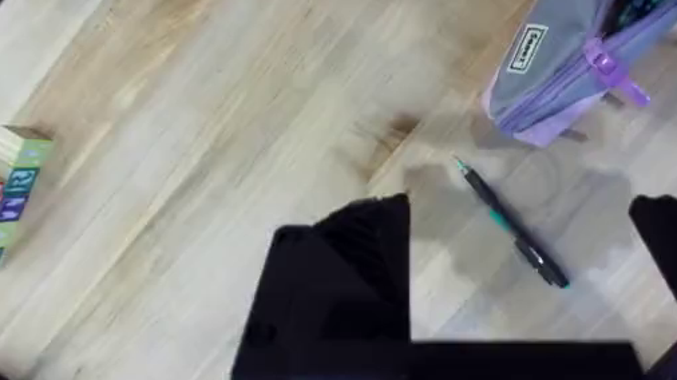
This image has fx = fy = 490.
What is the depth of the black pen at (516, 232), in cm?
41.7
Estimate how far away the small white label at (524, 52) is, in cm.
37.2
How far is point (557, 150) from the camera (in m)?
0.42
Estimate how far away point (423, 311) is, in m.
0.44
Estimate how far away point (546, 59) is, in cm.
34.8
